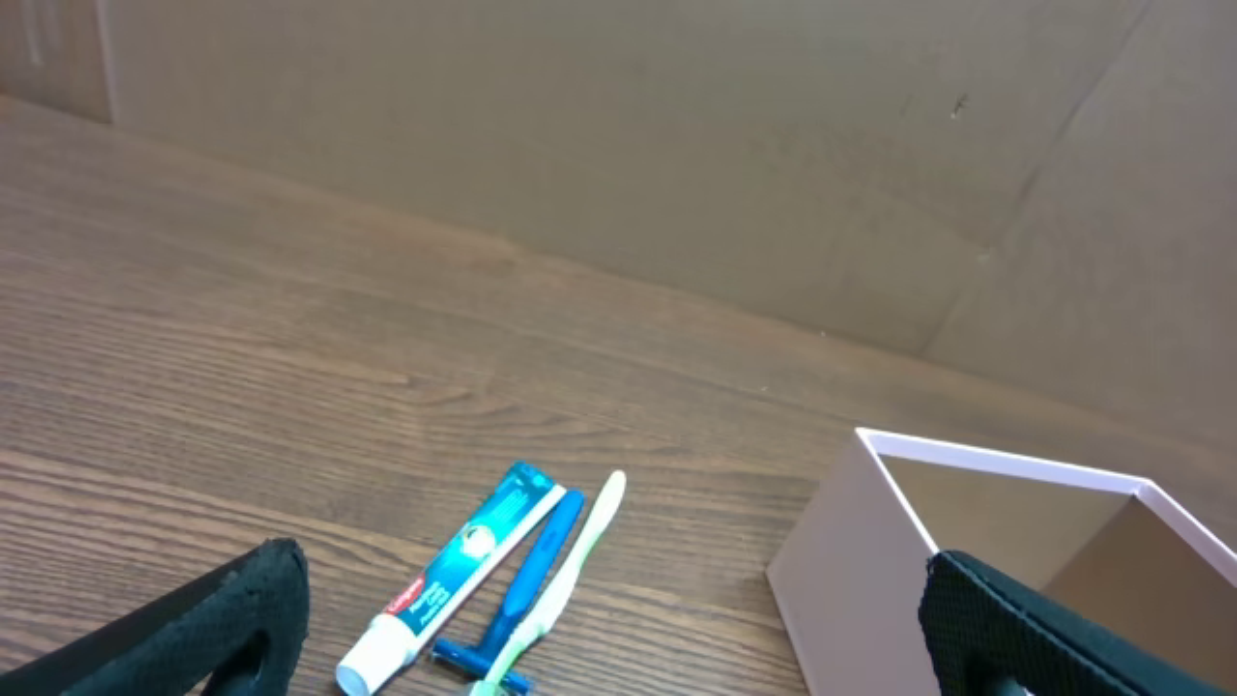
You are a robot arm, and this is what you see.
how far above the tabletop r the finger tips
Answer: 166 mm
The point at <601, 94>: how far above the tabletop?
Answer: 153 mm
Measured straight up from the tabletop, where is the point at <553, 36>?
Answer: 184 mm
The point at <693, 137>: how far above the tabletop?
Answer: 142 mm
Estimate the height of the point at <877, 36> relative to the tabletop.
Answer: 261 mm
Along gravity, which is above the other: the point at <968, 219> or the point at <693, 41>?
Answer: The point at <693, 41>
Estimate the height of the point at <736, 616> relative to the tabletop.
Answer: 0 mm
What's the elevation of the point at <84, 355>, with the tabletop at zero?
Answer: 0 mm
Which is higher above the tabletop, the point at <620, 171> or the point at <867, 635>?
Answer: The point at <620, 171>
